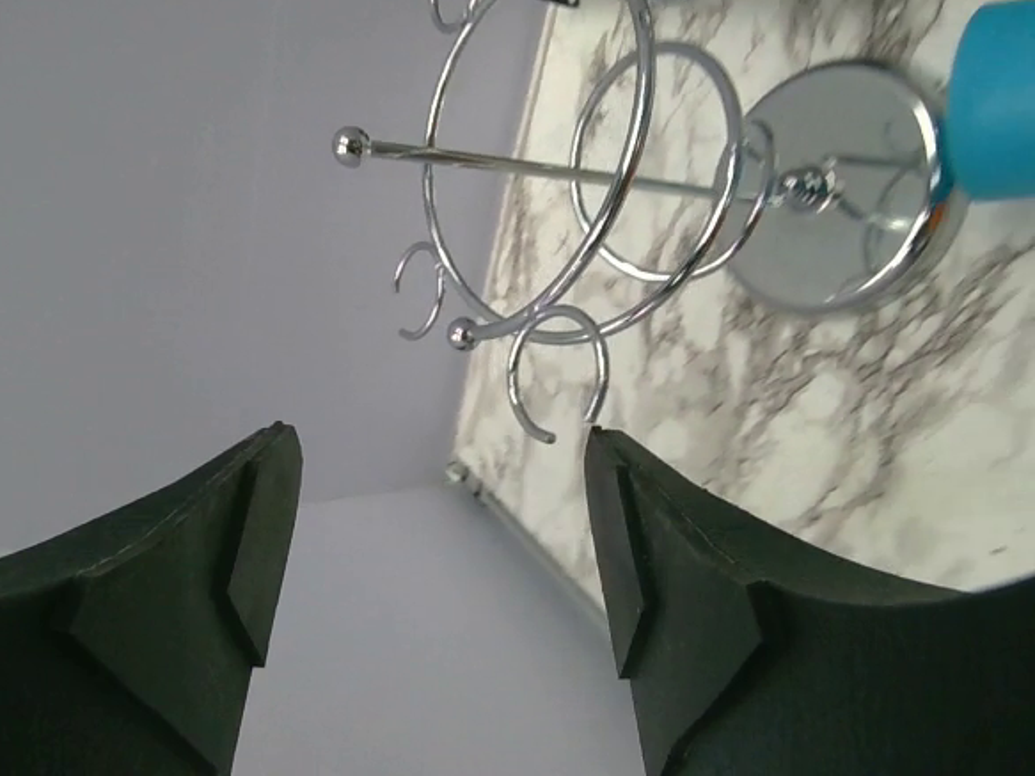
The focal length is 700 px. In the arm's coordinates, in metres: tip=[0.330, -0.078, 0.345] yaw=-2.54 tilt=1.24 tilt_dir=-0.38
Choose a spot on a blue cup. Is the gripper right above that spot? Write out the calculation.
Blue cup: pixel (989, 128)
Where the gripper would land: right of the image
Offset right in the image ≈ 0.010 m, ignoring height (the point only appears left of the landing spot because of the viewpoint)
Offset up in the image ≈ 0.115 m
Image right, in the arm's axes = (cos(yaw), sin(yaw)) = (cos(-2.54), sin(-2.54)) = (-0.824, -0.566)
Image up, in the arm's axes = (-sin(yaw), cos(yaw)) = (0.566, -0.824)
Move = offset right × image right + offset up × image up = 0.010 × (-0.824, -0.566) + 0.115 × (0.566, -0.824) = (0.057, -0.100) m
New position = tip + move = (0.330, -0.078) + (0.057, -0.100) = (0.387, -0.178) m
Length of the move = √(0.057² + (-0.100)²) = 0.115 m
Lined up (within 0.02 m)? 0.115 ≥ 0.02, so no
